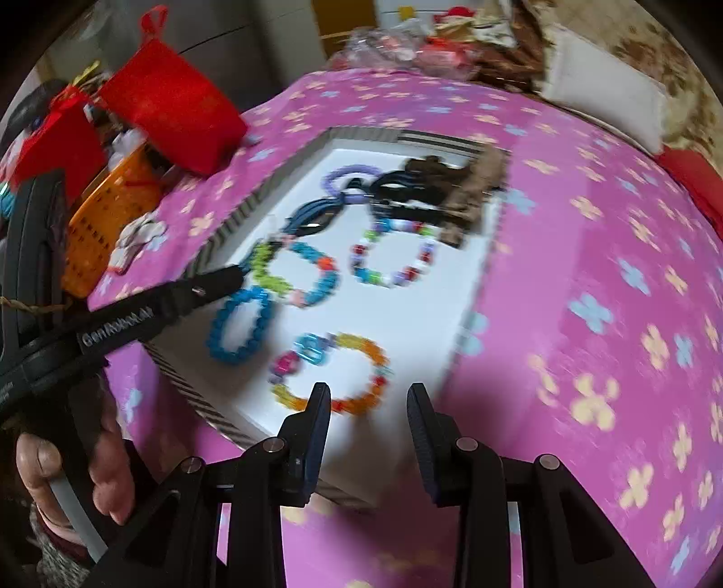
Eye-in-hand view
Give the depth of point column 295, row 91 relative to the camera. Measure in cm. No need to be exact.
48
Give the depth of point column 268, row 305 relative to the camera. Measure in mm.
211
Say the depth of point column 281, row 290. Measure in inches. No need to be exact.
9
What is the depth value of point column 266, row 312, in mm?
208
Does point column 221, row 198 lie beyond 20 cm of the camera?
yes
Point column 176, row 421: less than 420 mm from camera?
yes
